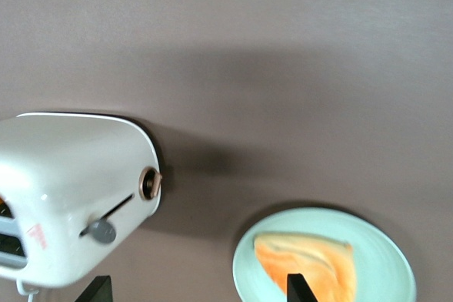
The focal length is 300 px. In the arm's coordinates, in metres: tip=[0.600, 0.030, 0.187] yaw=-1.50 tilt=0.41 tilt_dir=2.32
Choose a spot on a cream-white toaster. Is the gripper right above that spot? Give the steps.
Cream-white toaster: pixel (57, 193)
Where the gripper would land: (269, 155)
Offset right in the image ≈ -0.139 m
Offset up in the image ≈ 0.007 m, ignoring height (the point only appears below the landing spot because of the viewpoint)
Image right, in the arm's axes = (cos(yaw), sin(yaw)) = (cos(-1.50), sin(-1.50)) = (0.071, -0.997)
Image up, in the arm's axes = (-sin(yaw), cos(yaw)) = (0.997, 0.071)
Move = offset right × image right + offset up × image up = -0.139 × (0.071, -0.997) + 0.007 × (0.997, 0.071) = (-0.003, 0.139) m
New position = tip + move = (0.600, 0.030) + (-0.003, 0.139) = (0.597, 0.169) m
Distance to move = √((-0.003)² + 0.139²) = 0.139 m
Lined up (within 0.02 m)? 0.139 ≥ 0.02, so no
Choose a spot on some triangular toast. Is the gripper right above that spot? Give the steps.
Triangular toast: pixel (310, 266)
Where the gripper would land: (269, 155)
Offset right in the image ≈ 0.055 m
Offset up in the image ≈ -0.108 m
Image right, in the arm's axes = (cos(yaw), sin(yaw)) = (cos(-1.50), sin(-1.50)) = (0.071, -0.997)
Image up, in the arm's axes = (-sin(yaw), cos(yaw)) = (0.997, 0.071)
Move = offset right × image right + offset up × image up = 0.055 × (0.071, -0.997) + (-0.108) × (0.997, 0.071) = (-0.104, -0.063) m
New position = tip + move = (0.600, 0.030) + (-0.104, -0.063) = (0.496, -0.033) m
Distance to move = √((-0.104)² + (-0.063)²) = 0.122 m
Lined up (within 0.02 m)? 0.122 ≥ 0.02, so no
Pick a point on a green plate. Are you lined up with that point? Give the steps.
Green plate: pixel (387, 293)
Where the gripper would land: (269, 155)
Offset right in the image ≈ 0.142 m
Offset up in the image ≈ -0.152 m
Image right, in the arm's axes = (cos(yaw), sin(yaw)) = (cos(-1.50), sin(-1.50)) = (0.071, -0.997)
Image up, in the arm's axes = (-sin(yaw), cos(yaw)) = (0.997, 0.071)
Move = offset right × image right + offset up × image up = 0.142 × (0.071, -0.997) + (-0.152) × (0.997, 0.071) = (-0.141, -0.152) m
New position = tip + move = (0.600, 0.030) + (-0.141, -0.152) = (0.459, -0.122) m
Distance to move = √((-0.141)² + (-0.152)²) = 0.207 m
Lined up (within 0.02 m)? 0.207 ≥ 0.02, so no
